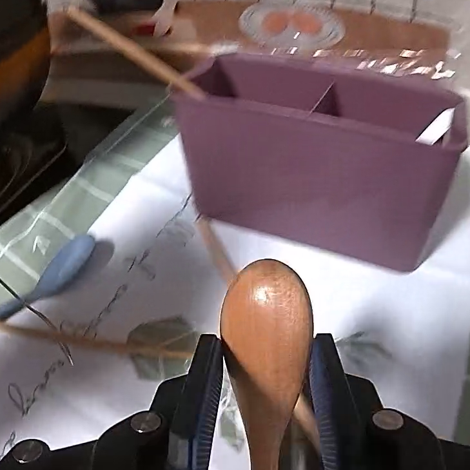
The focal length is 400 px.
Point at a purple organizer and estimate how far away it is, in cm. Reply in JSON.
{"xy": [309, 153], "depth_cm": 22.6}
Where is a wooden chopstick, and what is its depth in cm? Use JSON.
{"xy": [173, 80], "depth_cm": 24.3}
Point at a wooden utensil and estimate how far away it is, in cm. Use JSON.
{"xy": [266, 310], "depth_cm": 11.3}
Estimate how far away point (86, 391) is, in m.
0.21
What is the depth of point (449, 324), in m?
0.24
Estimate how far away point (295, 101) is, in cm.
28.4
